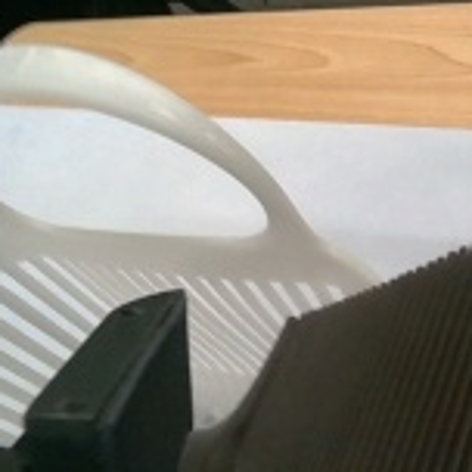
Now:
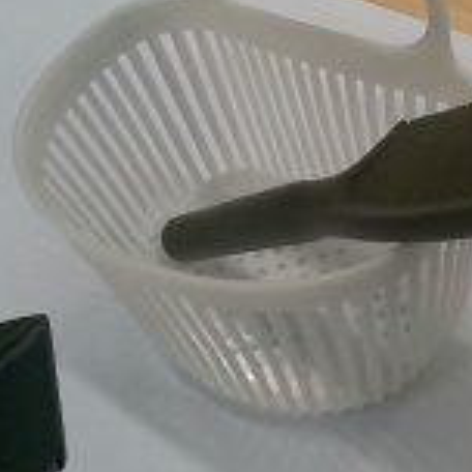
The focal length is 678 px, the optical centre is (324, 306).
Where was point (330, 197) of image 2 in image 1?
[213, 465]
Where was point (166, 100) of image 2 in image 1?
[33, 338]
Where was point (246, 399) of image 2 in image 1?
out of view
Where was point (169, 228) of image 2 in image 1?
out of view
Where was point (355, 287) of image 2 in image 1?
out of view
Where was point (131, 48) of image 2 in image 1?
out of view
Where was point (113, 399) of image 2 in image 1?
out of view
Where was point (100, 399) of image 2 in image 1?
out of view
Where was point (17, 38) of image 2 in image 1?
out of view
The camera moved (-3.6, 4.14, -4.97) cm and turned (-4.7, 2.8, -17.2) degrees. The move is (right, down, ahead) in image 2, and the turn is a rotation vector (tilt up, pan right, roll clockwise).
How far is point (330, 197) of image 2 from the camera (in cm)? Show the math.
Match in image 1: (213, 465)
Lens distortion: small
Corrected for the turn = (213, 465) rotated by (4.7, -2.8, 17.2) degrees = (147, 365)
Shift in x = 147 - 330 = -183 px
Pixels from centre = 147 - 324 = -177 px
Depth = (focal length * move right - pixels from centre * move ahead) / shift = (678 * (-3.6) - (-177) * (-4.97)) / (-183) = (-2440.8 - 879.69) / (-183) = -3320.49 / (-183) = 18.1 cm
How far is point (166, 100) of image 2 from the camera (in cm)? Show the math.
Match in image 1: (33, 338)
Lens distortion: small
Corrected for the turn = (33, 338) rotated by (4.7, -2.8, 17.2) degrees = (4, 188)
Shift in x = 4 - 166 = -162 px
Pixels from centre = 4 - 324 = -320 px
Depth = (focal length * move right - pixels from centre * move ahead) / shift = (678 * (-3.6) - (-320) * (-4.97)) / (-162) = (-2440.8 - 1590.4) / (-162) = -4031.2 / (-162) = 24.9 cm
